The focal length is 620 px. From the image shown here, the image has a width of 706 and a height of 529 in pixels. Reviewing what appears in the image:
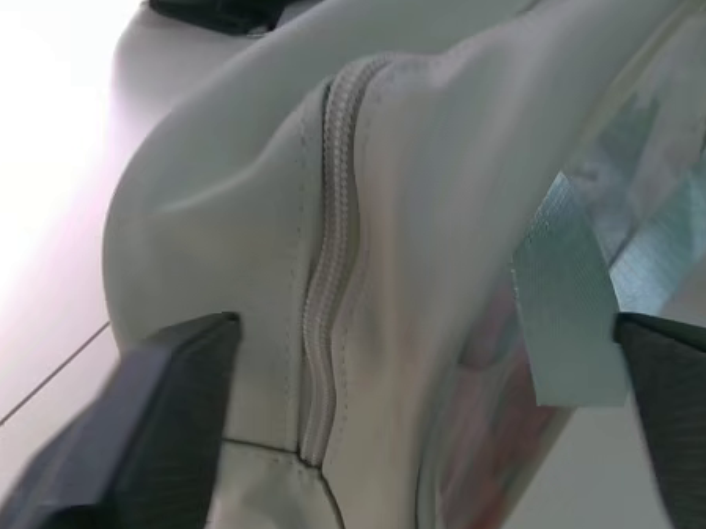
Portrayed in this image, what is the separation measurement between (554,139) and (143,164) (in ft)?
0.253

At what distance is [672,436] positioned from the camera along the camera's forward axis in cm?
8.4

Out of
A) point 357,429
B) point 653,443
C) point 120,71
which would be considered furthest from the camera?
point 120,71

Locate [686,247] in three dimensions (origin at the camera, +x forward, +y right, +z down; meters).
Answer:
(0.196, 0.108, -0.005)

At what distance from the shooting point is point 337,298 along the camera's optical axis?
4.44 inches

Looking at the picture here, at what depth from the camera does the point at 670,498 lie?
84mm

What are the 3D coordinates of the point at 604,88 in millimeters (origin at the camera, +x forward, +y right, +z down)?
(103, 42, -29)

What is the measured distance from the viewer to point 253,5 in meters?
0.445

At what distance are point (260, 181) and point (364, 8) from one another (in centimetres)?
5.1

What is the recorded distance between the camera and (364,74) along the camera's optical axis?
103mm

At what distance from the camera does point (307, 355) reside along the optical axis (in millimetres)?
120

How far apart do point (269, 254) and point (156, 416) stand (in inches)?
1.98

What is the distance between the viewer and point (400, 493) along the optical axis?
0.382 ft

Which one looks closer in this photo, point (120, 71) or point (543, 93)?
point (543, 93)

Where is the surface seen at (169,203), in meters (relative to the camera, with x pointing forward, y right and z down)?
(0.121, -0.035, -0.012)

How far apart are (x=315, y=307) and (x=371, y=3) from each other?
0.068m

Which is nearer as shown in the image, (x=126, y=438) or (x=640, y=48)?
(x=126, y=438)

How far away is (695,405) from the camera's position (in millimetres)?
78

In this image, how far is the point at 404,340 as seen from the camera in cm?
10.5

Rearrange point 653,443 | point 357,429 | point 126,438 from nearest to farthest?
1. point 126,438
2. point 653,443
3. point 357,429

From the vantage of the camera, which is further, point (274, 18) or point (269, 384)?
point (274, 18)

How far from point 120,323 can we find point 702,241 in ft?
0.594

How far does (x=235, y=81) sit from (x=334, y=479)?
84mm
